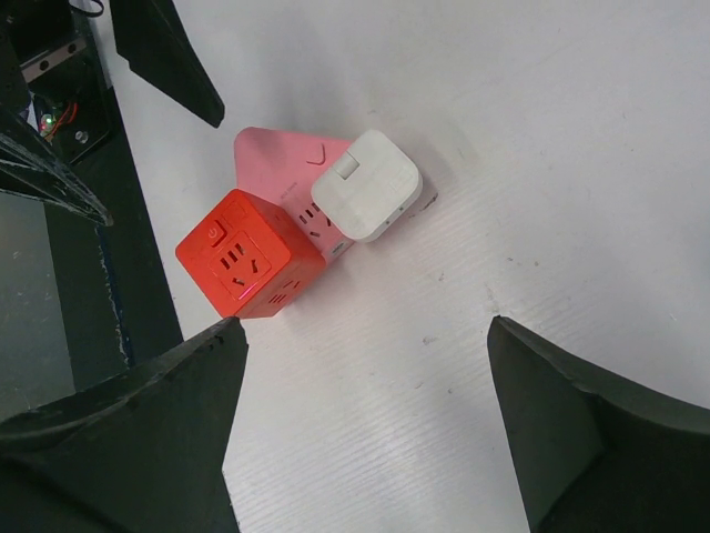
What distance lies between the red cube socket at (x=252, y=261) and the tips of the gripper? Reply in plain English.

Right now, the red cube socket at (x=252, y=261) is 15.2 cm from the gripper tips.

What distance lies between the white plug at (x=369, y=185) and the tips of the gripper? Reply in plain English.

Right now, the white plug at (x=369, y=185) is 17.6 cm from the gripper tips.

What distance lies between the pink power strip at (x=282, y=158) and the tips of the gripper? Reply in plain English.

Right now, the pink power strip at (x=282, y=158) is 22.3 cm from the gripper tips.

